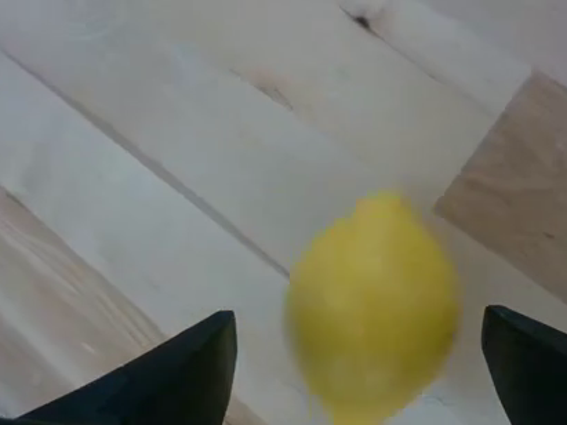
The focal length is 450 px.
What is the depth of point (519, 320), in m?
0.096
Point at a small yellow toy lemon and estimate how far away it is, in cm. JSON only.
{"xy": [374, 313], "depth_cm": 10.9}
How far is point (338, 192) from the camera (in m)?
0.138
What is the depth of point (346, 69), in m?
0.135
